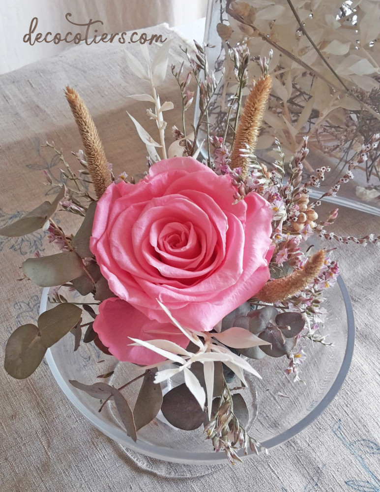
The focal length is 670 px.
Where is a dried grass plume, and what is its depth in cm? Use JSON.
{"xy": [90, 143], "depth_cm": 23.1}
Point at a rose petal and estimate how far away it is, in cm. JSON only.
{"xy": [132, 327], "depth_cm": 23.4}
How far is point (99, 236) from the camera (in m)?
0.224
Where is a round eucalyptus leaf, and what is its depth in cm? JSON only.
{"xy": [53, 269], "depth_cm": 23.3}
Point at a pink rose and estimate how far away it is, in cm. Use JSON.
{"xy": [181, 244], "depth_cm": 22.8}
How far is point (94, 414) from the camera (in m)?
0.268
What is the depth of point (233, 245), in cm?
21.9
